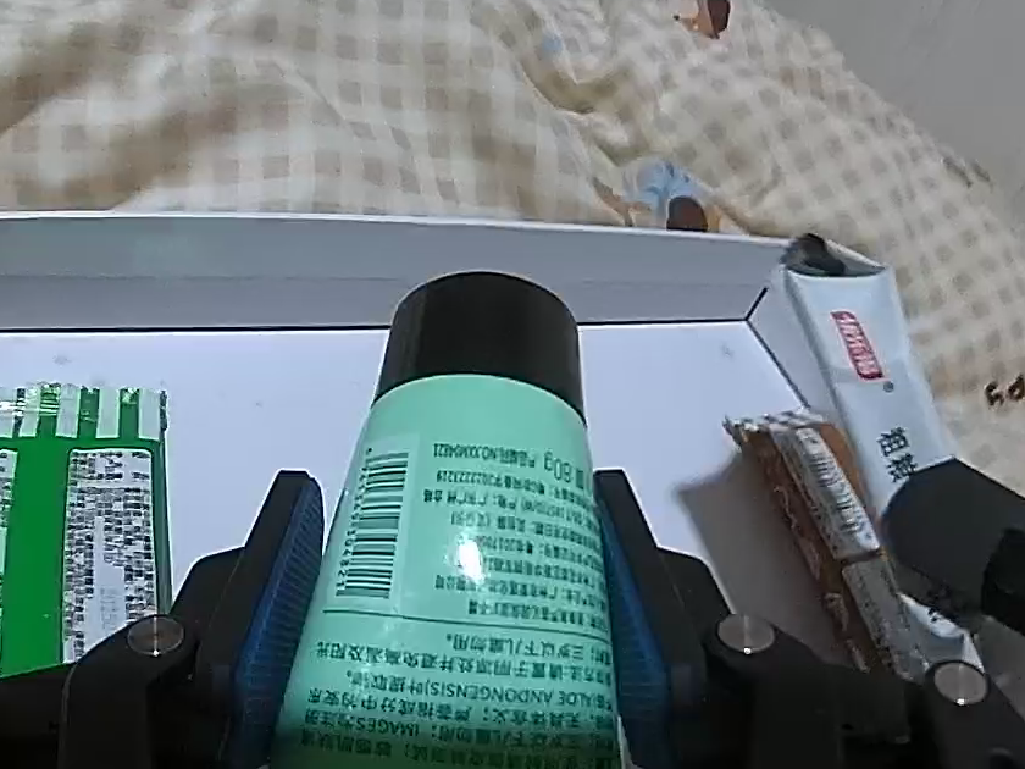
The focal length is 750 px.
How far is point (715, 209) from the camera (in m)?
0.268
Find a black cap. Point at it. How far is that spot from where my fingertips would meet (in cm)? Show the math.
Where the fingertips would meet: pixel (445, 499), depth ~ 13.1 cm
Black cap: pixel (476, 322), depth ~ 11.1 cm
Ahead = object depth - fingertip depth = 11.1 - 13.1 = -2.0 cm
Right of the fingertips ~ 0.5 cm
Down from the fingertips ~ -3.2 cm
Total distance = sqrt(ahead**2 + right**2 + down**2) = sqrt((-2.0)**2 + 0.5**2 + (-3.2)**2) = 3.8 cm
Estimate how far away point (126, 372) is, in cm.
16.9
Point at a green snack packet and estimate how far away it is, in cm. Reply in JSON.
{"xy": [76, 515], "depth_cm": 13.5}
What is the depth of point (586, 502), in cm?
10.0
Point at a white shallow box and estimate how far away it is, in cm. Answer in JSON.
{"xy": [259, 322], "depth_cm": 19.0}
